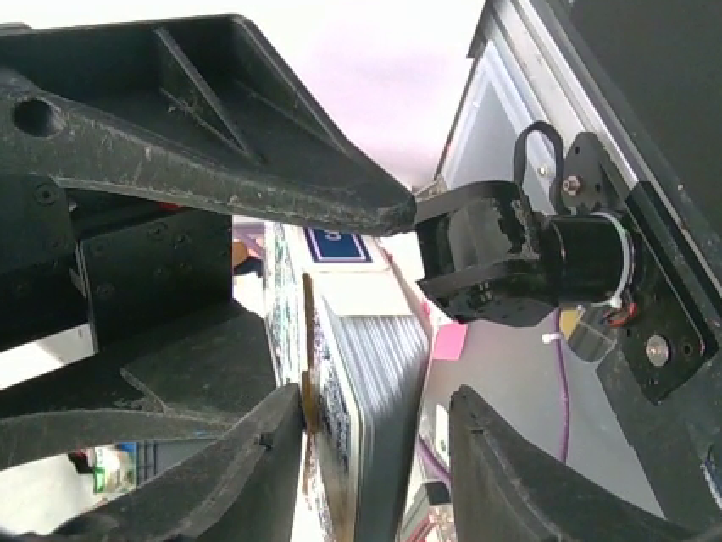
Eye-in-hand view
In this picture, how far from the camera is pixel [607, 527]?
6.9 centimeters.
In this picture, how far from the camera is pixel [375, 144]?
76.0 centimeters.
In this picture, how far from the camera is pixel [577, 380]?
52.2 centimeters.
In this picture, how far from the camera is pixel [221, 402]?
19.1 centimeters.
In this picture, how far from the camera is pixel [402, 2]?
62.8 centimeters.
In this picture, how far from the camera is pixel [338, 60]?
66.6 centimeters.
